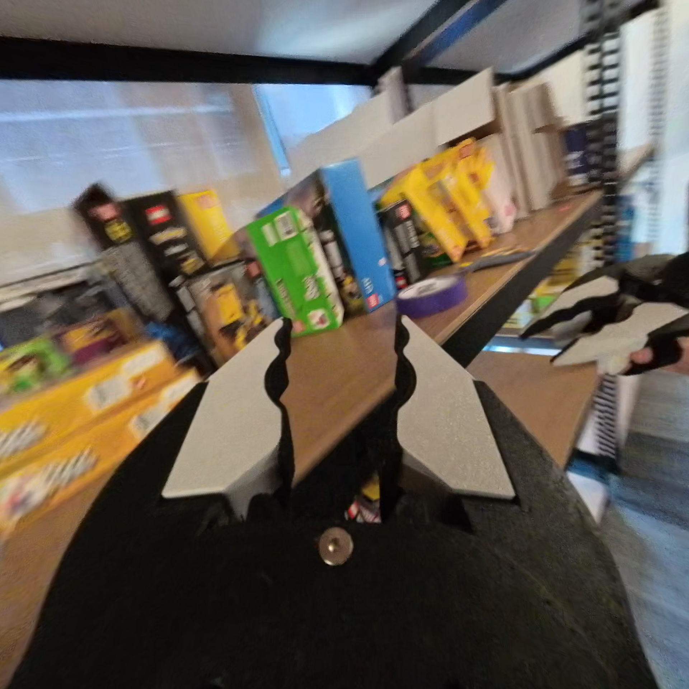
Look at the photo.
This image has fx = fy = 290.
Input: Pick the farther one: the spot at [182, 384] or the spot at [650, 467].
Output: spot at [650, 467]
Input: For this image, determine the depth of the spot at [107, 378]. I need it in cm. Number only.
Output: 29.3
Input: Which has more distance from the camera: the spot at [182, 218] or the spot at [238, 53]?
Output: spot at [238, 53]
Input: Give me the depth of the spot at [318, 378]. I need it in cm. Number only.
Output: 31.8
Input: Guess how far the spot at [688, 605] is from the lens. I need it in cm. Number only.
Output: 85.4
